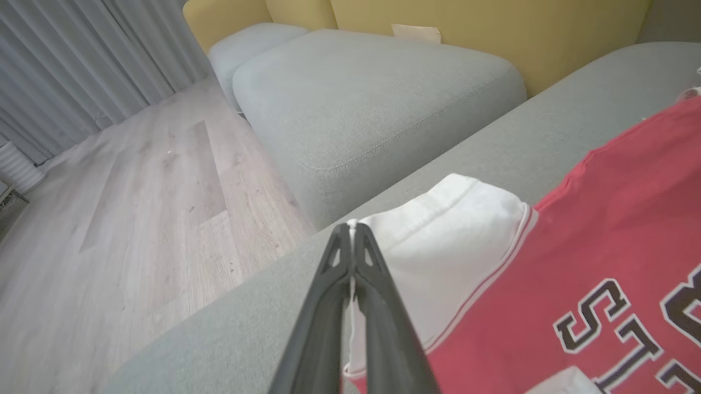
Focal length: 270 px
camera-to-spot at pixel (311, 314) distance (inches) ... 2.6
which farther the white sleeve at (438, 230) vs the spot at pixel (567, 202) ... spot at pixel (567, 202)
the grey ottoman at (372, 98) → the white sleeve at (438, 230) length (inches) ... 20.1
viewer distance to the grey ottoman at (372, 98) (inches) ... 23.0
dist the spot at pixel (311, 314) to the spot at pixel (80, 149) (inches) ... 143.8
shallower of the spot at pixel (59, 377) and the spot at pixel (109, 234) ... spot at pixel (59, 377)
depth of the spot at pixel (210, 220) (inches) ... 42.5
